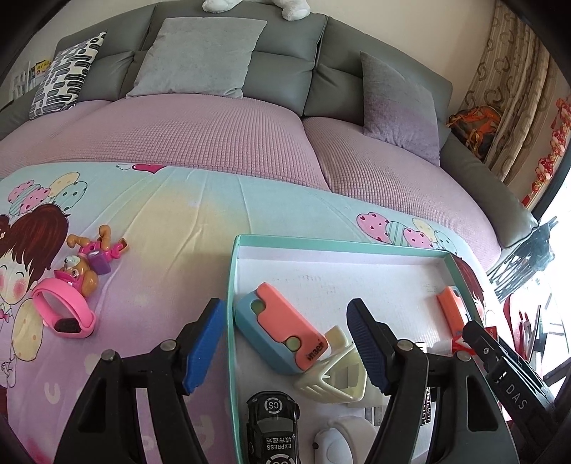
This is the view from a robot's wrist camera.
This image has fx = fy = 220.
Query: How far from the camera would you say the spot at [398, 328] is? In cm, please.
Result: 18.6 centimeters
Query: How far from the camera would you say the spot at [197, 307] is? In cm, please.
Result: 15.9 centimeters
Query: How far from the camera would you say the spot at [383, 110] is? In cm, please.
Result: 59.4 centimeters
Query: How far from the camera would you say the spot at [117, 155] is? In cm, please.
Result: 26.6 centimeters
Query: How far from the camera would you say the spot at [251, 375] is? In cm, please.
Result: 13.4 centimeters
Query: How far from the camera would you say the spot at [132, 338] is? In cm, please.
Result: 12.6 centimeters
